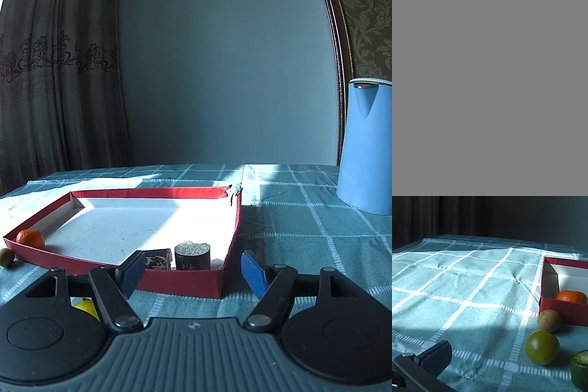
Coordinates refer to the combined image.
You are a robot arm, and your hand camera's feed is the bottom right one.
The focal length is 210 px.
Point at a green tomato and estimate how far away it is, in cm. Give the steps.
Pixel: (542, 348)
Edges: (527, 337), (555, 357)
Size in the image = √((555 - 527)² + (357 - 337)²) = 34 px
Physical size ≈ 3.3 cm
Distance from the camera = focal length × physical size / size in the image = 210 × 3.3 / 34 = 20.4 cm
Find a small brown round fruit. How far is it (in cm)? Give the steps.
Pixel: (549, 321)
Edges: (537, 321), (561, 321)
Size in the image = 561 - 537 = 24 px
Physical size ≈ 2.8 cm
Distance from the camera = focal length × physical size / size in the image = 210 × 2.8 / 24 = 24.5 cm
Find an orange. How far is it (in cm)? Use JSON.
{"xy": [572, 296], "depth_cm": 26.6}
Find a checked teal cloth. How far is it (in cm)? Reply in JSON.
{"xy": [428, 287], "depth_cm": 32.5}
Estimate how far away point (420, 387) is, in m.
0.067
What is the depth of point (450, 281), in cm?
35.5
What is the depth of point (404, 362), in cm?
8.3
